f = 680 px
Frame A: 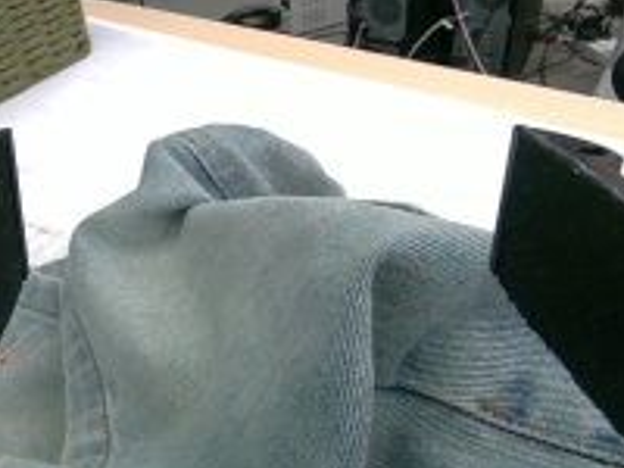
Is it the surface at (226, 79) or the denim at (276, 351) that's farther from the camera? The surface at (226, 79).
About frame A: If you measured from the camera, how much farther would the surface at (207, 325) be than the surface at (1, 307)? ~97 mm.
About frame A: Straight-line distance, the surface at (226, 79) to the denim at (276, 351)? ~387 mm.
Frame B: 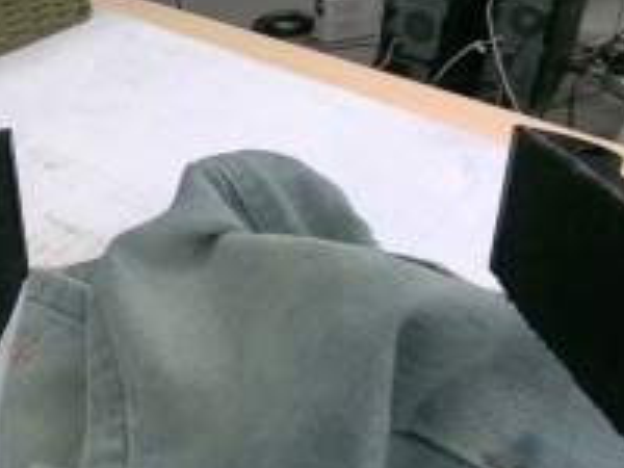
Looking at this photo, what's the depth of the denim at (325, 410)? ~153 mm.
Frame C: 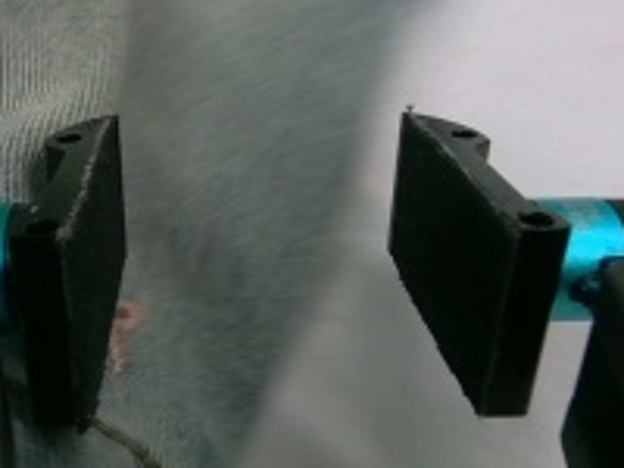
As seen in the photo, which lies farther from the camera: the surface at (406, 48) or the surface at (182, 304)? The surface at (406, 48).
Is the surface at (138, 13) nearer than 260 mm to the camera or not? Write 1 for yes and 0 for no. 1
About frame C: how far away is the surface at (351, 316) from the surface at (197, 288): ~26 mm.
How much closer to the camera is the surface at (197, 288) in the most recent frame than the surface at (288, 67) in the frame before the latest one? 468 mm.
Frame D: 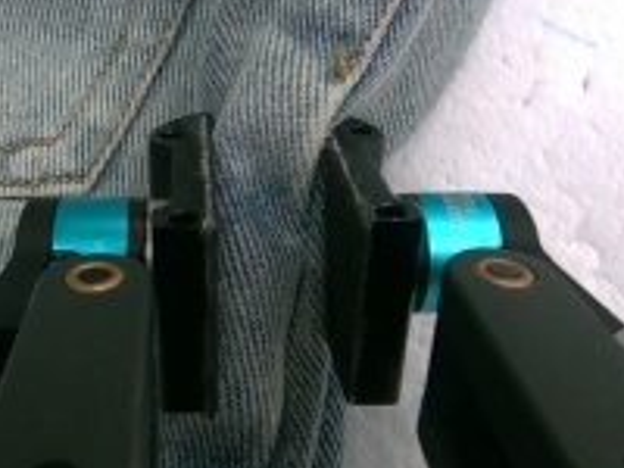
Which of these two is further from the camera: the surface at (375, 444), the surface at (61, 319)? The surface at (375, 444).
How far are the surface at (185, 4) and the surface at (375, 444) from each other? ~79 mm.
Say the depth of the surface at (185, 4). ~117 mm.
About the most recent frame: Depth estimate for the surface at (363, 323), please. ~86 mm.
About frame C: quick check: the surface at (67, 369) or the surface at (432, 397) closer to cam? The surface at (67, 369).
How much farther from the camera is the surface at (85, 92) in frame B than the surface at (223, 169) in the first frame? 265 mm.
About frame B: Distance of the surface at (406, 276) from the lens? ~164 mm.
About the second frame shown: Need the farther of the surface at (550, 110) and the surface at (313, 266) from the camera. The surface at (550, 110).
